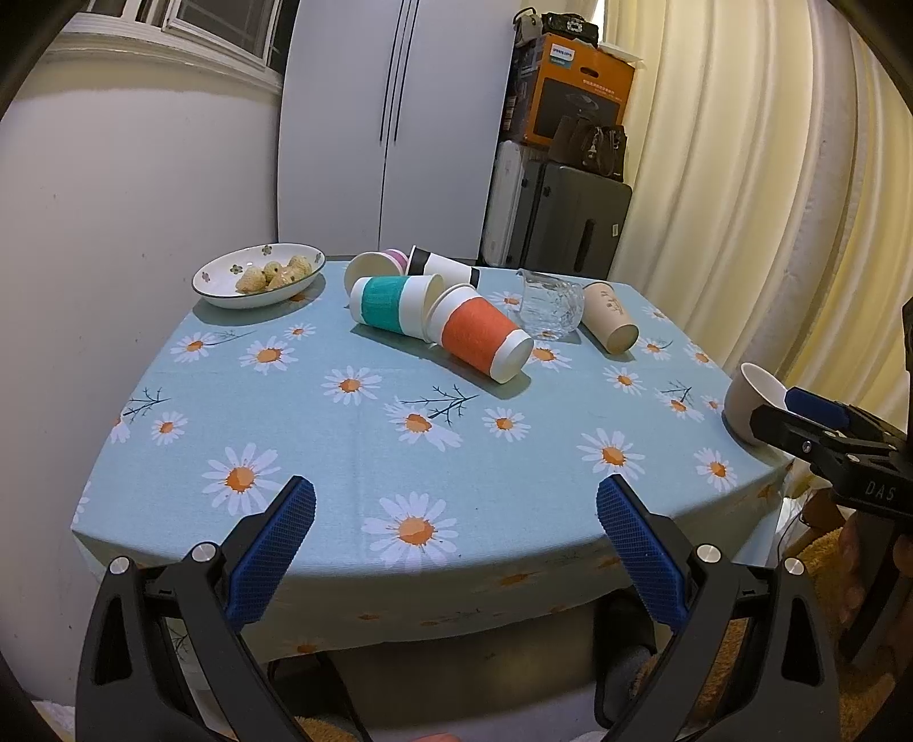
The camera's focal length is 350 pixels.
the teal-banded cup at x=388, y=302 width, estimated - 0.059 m
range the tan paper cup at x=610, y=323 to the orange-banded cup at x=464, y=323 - 0.203 m
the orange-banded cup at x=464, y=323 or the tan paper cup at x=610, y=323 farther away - the tan paper cup
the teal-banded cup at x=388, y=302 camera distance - 0.353 m
